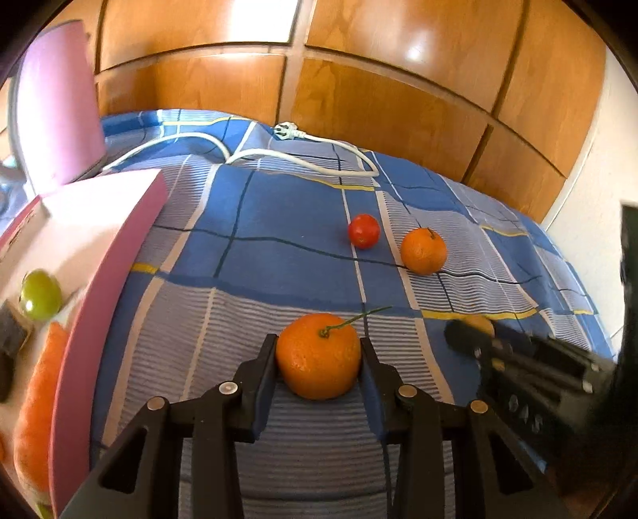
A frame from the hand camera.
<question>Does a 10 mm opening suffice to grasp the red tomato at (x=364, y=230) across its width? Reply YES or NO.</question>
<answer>NO.</answer>
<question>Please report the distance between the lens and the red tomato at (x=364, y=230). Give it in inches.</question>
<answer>7.2 in.</answer>
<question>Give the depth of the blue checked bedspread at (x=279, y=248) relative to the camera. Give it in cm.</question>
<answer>17.1 cm.</answer>
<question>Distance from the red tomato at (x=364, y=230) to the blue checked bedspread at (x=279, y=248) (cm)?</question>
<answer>6.5 cm.</answer>
